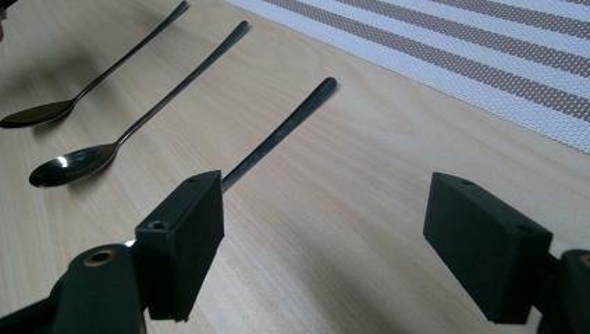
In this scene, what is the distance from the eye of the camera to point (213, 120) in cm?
19.8

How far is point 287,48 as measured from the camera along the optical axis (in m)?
0.211

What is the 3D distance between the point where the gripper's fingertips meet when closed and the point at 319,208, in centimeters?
3.7

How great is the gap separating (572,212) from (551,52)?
84 mm

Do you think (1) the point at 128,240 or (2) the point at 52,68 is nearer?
(1) the point at 128,240

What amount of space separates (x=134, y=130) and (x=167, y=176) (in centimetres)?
5.8

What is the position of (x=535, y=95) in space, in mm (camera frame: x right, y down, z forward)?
(113, -33, 141)

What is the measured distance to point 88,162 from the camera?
0.655 feet

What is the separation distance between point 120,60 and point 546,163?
316mm

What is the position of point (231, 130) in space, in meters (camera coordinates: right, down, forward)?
(-0.039, -0.023, 0.189)

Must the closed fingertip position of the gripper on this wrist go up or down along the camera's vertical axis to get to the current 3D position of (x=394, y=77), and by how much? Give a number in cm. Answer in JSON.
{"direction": "up", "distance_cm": 5.7}

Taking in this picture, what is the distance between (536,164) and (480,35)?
0.082 m

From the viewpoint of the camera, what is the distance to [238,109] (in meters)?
0.196

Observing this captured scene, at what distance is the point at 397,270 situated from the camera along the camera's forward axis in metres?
0.123

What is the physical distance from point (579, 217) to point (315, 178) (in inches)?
4.18

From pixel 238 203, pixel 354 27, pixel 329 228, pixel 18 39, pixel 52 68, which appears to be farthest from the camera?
pixel 18 39

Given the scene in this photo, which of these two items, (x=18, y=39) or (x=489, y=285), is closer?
(x=489, y=285)

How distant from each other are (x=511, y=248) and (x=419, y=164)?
0.082 m

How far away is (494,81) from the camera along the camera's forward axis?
0.150 meters

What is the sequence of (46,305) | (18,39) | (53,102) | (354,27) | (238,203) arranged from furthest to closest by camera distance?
(18,39), (53,102), (354,27), (238,203), (46,305)

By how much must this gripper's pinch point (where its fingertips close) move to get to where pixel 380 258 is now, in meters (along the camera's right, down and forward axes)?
(0.028, 0.032, 0.015)

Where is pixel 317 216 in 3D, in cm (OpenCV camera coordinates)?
(1.1, 2.4, 14.5)

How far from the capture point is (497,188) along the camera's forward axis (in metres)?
0.127

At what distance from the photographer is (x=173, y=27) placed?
0.273 meters

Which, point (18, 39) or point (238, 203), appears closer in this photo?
point (238, 203)

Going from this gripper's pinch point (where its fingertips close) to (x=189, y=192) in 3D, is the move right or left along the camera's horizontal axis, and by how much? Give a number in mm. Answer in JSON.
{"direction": "left", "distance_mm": 37}

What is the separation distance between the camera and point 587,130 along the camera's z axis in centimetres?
12.6
